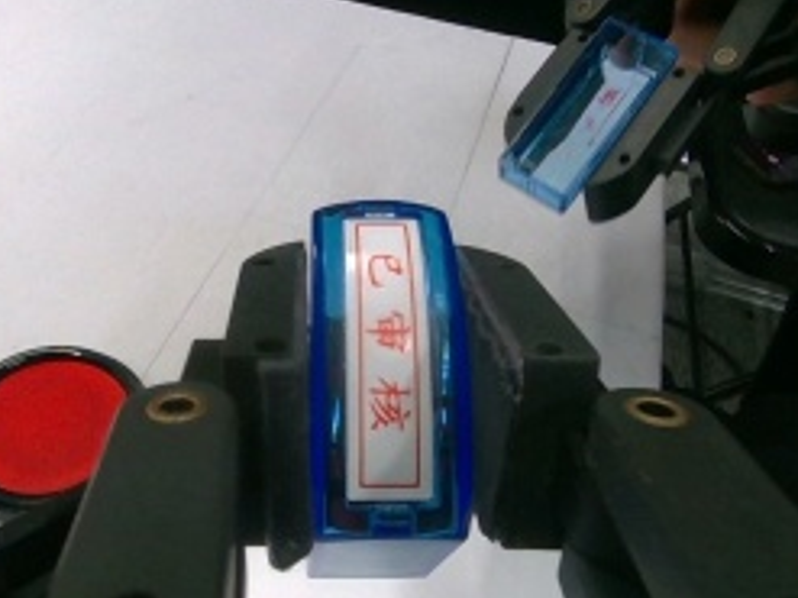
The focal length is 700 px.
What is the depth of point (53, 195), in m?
0.337
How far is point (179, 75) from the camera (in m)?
0.411
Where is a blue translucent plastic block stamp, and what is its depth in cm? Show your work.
Location: (554, 153)
Edge pixels: (528, 192), (645, 33)
Apparent span = √((645 − 528)² + (192 − 33)²) = 197 px
Actual span ≈ 5.1 cm
Depth = focal length × actual span ÷ apparent span = 700 × 5.1 ÷ 197 = 18.1 cm
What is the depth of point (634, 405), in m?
0.080
